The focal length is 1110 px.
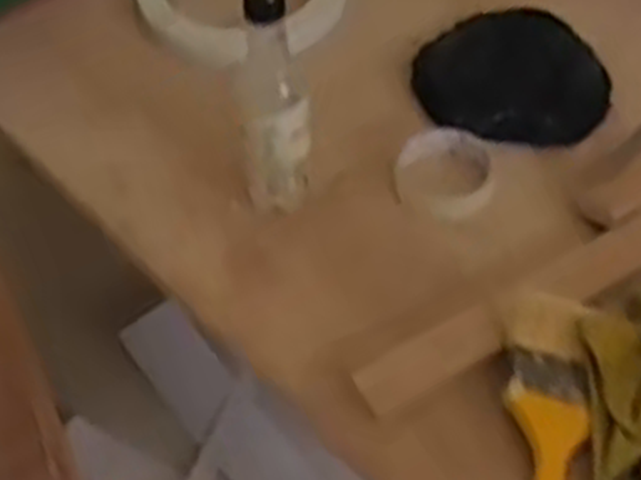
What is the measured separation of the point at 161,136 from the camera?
99.0cm

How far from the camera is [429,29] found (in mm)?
1070

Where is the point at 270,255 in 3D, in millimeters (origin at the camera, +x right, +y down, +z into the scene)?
(-41, 12, 905)

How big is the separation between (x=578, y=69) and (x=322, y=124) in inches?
9.15

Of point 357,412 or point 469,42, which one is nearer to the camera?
point 357,412

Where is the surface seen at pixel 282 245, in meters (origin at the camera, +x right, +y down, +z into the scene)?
(-0.032, 0.004, 0.913)

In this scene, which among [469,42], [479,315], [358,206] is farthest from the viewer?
[469,42]

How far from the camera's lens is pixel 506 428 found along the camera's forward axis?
2.589 feet

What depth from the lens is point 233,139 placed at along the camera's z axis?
3.231 feet

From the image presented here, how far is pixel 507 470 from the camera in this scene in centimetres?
77.2

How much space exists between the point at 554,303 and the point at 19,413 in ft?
2.272

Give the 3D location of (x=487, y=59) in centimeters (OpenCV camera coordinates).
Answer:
(15.1, -16.4, 102.0)

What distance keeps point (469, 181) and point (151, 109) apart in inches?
11.65

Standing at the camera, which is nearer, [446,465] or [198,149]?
[446,465]

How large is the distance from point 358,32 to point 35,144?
330 mm

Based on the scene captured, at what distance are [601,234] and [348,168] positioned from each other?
21.9cm

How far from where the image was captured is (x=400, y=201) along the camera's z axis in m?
0.938

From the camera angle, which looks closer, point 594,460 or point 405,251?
point 594,460

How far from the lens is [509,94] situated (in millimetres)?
987

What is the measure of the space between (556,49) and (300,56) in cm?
23.7

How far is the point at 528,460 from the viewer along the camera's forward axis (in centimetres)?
77.5

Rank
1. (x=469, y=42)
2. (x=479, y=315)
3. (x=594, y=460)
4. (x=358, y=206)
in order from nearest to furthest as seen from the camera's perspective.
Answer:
1. (x=594, y=460)
2. (x=479, y=315)
3. (x=358, y=206)
4. (x=469, y=42)

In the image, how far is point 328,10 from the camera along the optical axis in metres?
1.111
